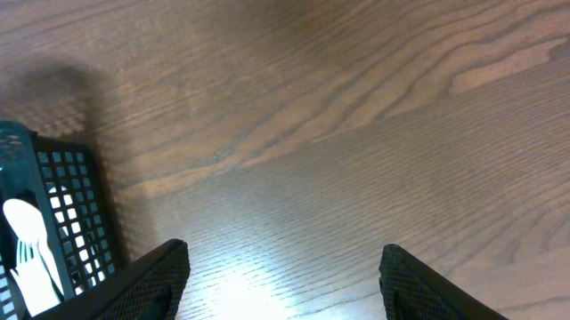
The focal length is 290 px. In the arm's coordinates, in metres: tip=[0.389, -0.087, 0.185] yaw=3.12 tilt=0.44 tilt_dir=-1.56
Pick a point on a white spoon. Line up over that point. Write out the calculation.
White spoon: at (22, 213)
Spot straight below the gripper: (285, 195)
Error right in the image ≈ -0.261 m
Error up in the image ≈ -0.021 m
Image right, in the arm's axes = (cos(yaw), sin(yaw)) = (cos(3.12), sin(3.12)) = (-1.000, 0.022)
Image up, in the arm's axes = (-sin(yaw), cos(yaw)) = (-0.022, -1.000)
Move = error right × image right + error up × image up = -0.261 × (-1.000, 0.022) + (-0.021) × (-0.022, -1.000) = (0.261, 0.015) m
New position = tip + move = (0.389, -0.087) + (0.261, 0.015) = (0.650, -0.072) m
Distance to move = √(0.261² + 0.015²) = 0.261 m
Already lined up (within 0.02 m)? 0.261 ≥ 0.02, so no
